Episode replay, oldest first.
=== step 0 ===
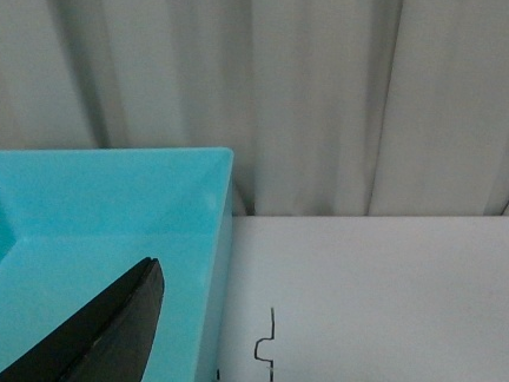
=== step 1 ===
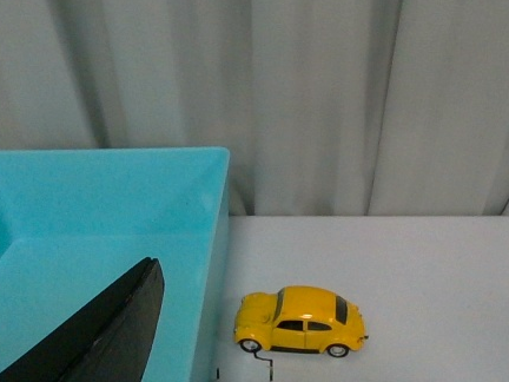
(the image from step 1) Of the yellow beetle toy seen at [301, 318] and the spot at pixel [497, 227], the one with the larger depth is the spot at pixel [497, 227].
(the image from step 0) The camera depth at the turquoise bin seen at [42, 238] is 514 millimeters.
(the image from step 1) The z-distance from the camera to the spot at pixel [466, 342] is 386 millimeters.
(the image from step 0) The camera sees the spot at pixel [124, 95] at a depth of 445 millimeters.
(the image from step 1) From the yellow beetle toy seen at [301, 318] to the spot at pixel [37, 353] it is 307 millimeters.
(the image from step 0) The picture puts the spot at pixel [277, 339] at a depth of 399 millimeters.
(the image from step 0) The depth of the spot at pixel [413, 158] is 464 millimeters.
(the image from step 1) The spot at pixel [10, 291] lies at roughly 457 millimeters from the camera.
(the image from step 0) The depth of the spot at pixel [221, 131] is 478 millimeters.
